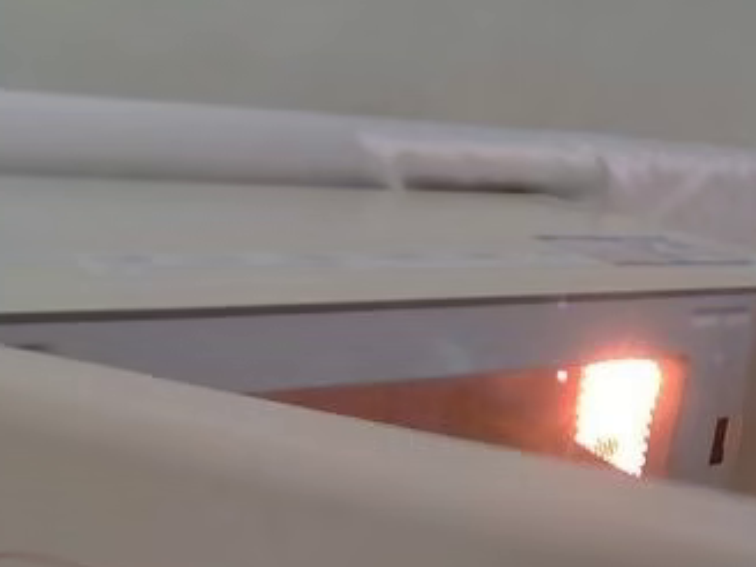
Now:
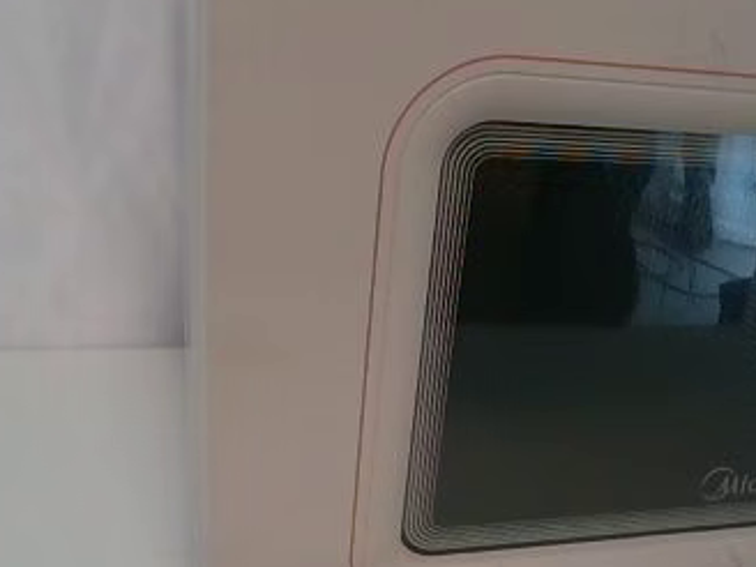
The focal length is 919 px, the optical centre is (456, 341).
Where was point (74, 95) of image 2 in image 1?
out of view
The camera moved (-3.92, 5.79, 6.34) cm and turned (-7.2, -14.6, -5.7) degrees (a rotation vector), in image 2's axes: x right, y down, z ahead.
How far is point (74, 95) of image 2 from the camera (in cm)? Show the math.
Same point in image 1: out of view, so can't triangulate
Depth by eye ≈ 45.1 cm
